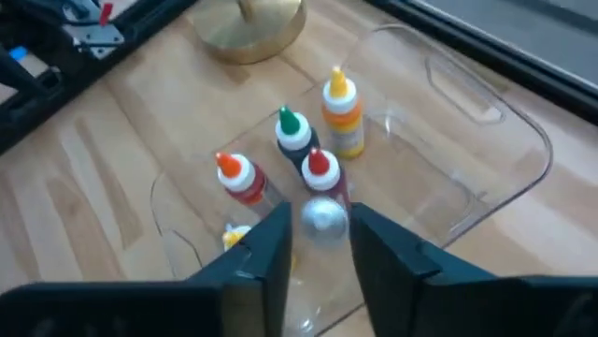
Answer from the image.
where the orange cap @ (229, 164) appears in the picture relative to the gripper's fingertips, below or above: above
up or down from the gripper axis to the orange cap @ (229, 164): down
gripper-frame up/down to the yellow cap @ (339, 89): up: 29 millimetres
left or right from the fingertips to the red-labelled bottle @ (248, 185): left
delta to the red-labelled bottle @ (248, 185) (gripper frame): left: 50 millimetres; down: 42 millimetres; forward: 125 millimetres
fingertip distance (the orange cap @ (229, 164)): 135 millimetres
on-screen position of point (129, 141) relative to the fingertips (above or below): above
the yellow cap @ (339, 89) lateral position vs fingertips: right: 23 millimetres
